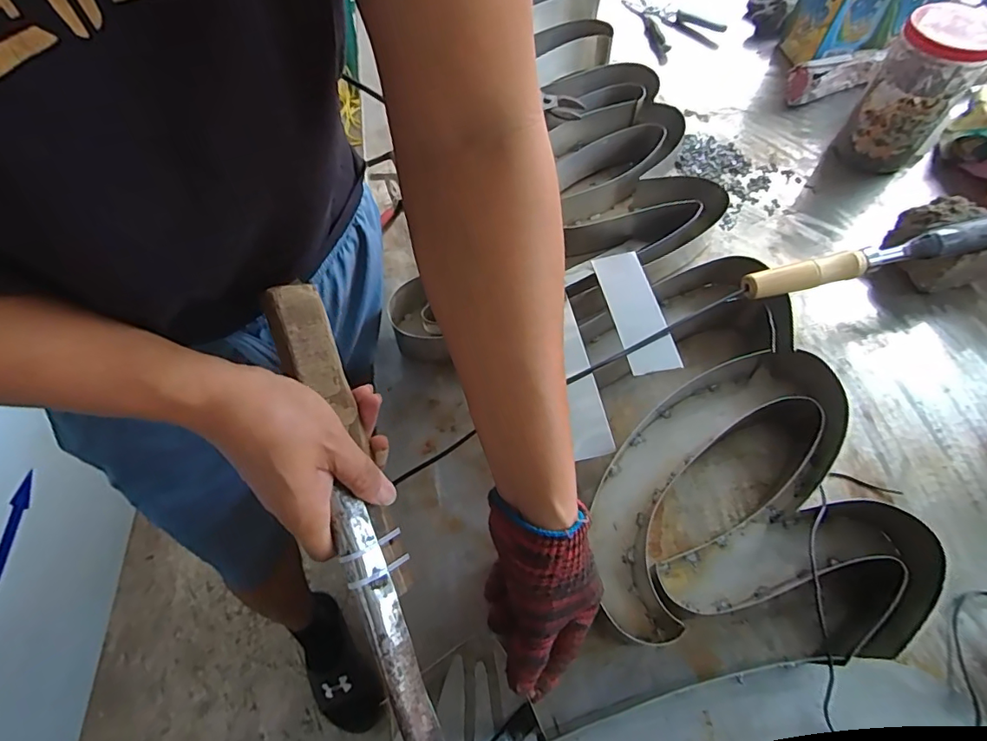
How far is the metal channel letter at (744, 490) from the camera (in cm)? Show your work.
Endpoints: (592, 543), (941, 545)
True size ≈ 31.7 cm
Size in pixels = √((941 - 592)² + (545 - 543)²) = 349 px
Focal length ≈ 510 px
Depth = focal length × true size / size in pixels = 510 × 31.7 / 349 = 46.3 cm
